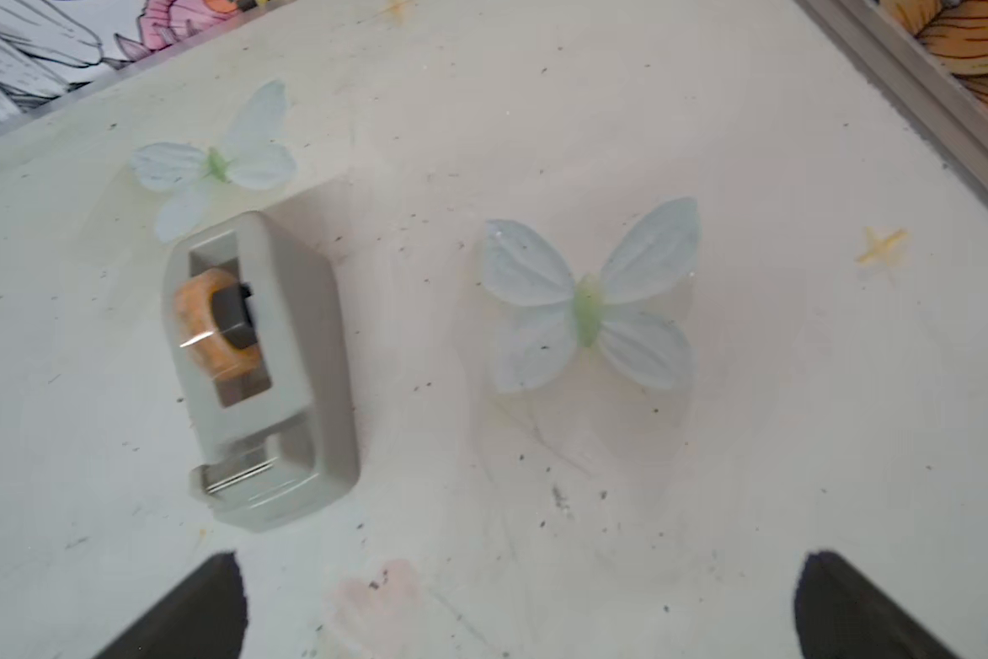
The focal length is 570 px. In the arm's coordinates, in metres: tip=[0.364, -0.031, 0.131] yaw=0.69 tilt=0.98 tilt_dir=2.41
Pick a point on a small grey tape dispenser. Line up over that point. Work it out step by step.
Small grey tape dispenser: at (261, 374)
Going straight down, the gripper lands at: (591, 589)
Offset right in the image ≈ -0.123 m
Offset up in the image ≈ 0.073 m
Image right, in the arm's axes = (cos(yaw), sin(yaw)) = (cos(0.69), sin(0.69)) = (0.771, 0.637)
Image up, in the arm's axes = (-sin(yaw), cos(yaw)) = (-0.637, 0.771)
Move = offset right × image right + offset up × image up = -0.123 × (0.771, 0.637) + 0.073 × (-0.637, 0.771) = (-0.141, -0.022) m
Target = tip + move = (0.364, -0.031) + (-0.141, -0.022) = (0.223, -0.053) m
Length of the move = √((-0.141)² + (-0.022)²) = 0.143 m
Lined up to begin with (within 0.02 m)? 0.143 ≥ 0.02, so no
